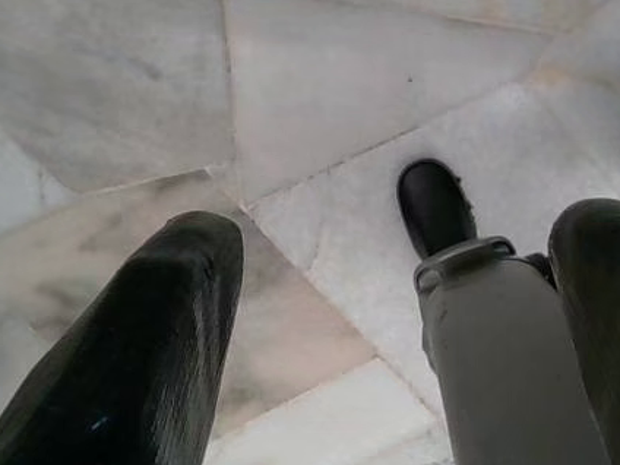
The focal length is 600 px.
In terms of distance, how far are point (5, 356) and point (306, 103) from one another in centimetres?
50.2

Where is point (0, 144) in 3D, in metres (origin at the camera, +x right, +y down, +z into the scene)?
(-0.354, -0.102, 0.708)

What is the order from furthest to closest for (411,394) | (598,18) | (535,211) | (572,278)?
1. (411,394)
2. (535,211)
3. (598,18)
4. (572,278)

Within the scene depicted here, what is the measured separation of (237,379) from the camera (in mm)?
738

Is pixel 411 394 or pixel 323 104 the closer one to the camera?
pixel 323 104

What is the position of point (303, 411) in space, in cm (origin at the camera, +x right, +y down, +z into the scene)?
(-0.6, 21.7, 73.8)

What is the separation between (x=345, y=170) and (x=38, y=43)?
366mm

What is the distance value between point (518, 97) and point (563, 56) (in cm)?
6.1

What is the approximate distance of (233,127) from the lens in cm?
65.6

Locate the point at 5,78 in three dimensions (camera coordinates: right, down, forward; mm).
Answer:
(-340, -173, 685)

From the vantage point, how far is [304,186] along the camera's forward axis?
2.164ft

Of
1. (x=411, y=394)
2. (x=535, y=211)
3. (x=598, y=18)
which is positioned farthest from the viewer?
(x=411, y=394)

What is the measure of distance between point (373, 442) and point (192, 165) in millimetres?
396

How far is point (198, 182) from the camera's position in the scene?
680 mm

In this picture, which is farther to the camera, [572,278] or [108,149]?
[108,149]

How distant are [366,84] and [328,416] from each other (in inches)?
15.66

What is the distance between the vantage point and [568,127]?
1.966ft

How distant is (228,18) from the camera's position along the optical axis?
24.59 inches

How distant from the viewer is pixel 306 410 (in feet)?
2.417

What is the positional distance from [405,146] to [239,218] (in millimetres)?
204

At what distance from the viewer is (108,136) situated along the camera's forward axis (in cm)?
68.3

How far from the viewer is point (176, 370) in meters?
0.069

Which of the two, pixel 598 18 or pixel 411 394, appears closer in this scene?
pixel 598 18
